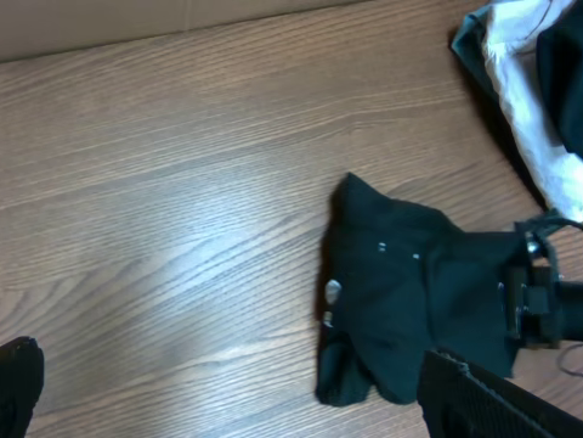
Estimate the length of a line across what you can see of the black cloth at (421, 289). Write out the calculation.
True size ≈ 20.8 cm
Opposite edges: (410, 402), (429, 208)
Apparent size = sqrt((429 - 410)^2 + (402 - 208)^2) = 195 px
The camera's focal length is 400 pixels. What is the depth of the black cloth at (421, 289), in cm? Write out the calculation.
Depth = focal length * true size / apparent size = 400 * 20.8 / 195 = 42.7 cm
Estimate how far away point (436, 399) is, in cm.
8.7
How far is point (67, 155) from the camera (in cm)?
43.6
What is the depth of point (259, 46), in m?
0.500
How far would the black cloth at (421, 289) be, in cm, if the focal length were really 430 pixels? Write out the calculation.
Depth = focal length * true size / apparent size = 430 * 20.8 / 195 = 45.9 cm
